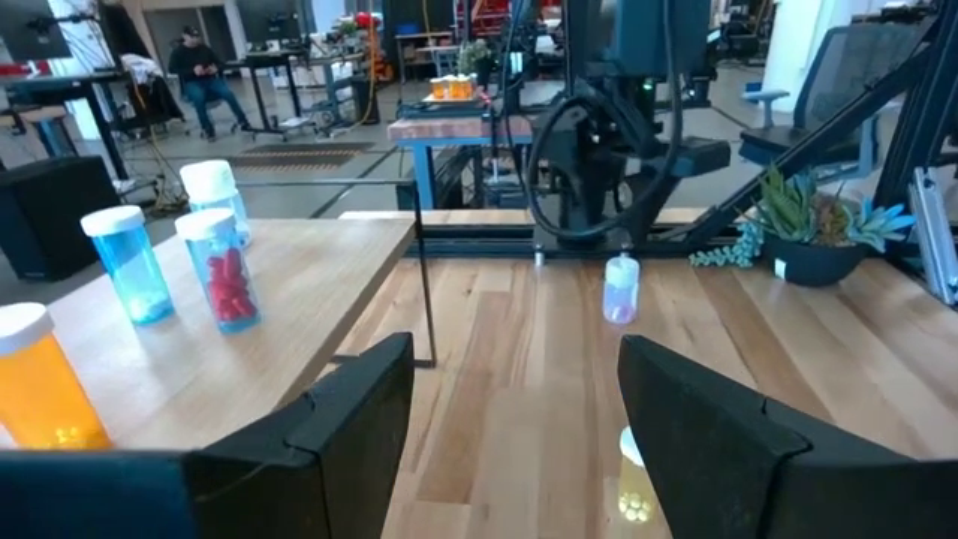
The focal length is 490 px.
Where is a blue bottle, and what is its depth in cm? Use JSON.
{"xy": [111, 225], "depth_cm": 25.1}
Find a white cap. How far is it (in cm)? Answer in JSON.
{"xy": [24, 316], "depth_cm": 16.0}
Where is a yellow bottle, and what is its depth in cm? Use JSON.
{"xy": [48, 413], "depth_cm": 16.9}
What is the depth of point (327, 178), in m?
3.681
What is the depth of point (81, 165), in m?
2.826
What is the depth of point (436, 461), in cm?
35.8
